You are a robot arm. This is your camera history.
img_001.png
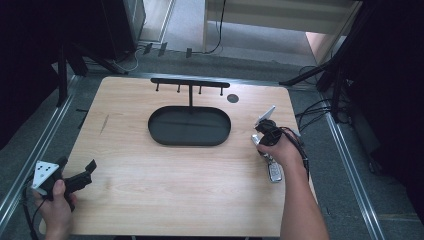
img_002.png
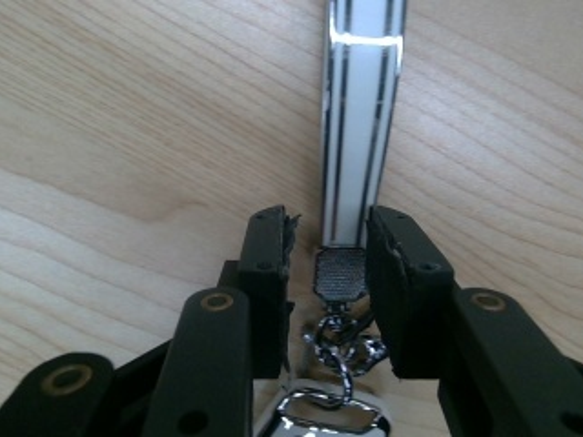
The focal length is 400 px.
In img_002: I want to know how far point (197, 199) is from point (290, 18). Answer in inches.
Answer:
2.2 inches or so.
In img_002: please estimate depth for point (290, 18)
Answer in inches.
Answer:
Approximately 4.2 inches.
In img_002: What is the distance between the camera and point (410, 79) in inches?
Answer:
Point (410, 79) sits about 4.3 inches away.
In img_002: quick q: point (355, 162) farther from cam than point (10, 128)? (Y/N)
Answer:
N
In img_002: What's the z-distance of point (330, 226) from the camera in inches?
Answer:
3.8 inches or so.
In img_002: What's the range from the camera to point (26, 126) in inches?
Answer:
Point (26, 126) sits about 4.4 inches away.
